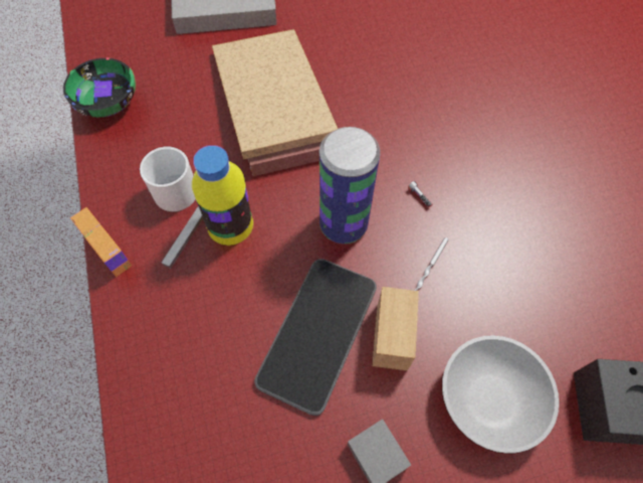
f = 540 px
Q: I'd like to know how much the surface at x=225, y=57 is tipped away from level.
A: 8°
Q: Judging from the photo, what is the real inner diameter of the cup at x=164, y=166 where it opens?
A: 0.046m
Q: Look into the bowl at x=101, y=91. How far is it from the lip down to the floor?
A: 0.024m
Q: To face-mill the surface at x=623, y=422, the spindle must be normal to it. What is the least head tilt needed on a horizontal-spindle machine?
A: 90°
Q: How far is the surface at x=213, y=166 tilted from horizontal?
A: 1°
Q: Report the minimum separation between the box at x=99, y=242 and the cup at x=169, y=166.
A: 0.061m
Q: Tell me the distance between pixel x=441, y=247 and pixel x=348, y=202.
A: 0.131m
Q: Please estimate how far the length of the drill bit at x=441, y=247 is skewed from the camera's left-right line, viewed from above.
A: 58°
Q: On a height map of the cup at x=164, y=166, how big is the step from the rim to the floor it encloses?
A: 0.049m
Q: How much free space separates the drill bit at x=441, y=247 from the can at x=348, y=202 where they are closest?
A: 0.073m
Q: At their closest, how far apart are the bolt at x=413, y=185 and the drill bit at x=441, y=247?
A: 0.039m
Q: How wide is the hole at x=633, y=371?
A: 0.007m
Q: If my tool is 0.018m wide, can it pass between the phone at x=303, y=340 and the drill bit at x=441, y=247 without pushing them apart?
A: yes
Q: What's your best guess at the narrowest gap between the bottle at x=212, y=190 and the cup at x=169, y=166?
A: 0.027m
